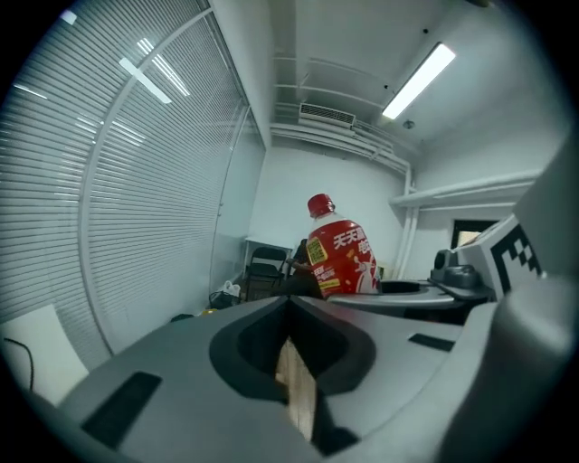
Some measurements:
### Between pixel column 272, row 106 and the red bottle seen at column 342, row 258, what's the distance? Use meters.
2.54

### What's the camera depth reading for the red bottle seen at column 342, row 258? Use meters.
0.11

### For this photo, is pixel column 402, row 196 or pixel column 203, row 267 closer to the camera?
pixel column 203, row 267

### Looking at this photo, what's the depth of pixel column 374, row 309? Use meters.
0.07

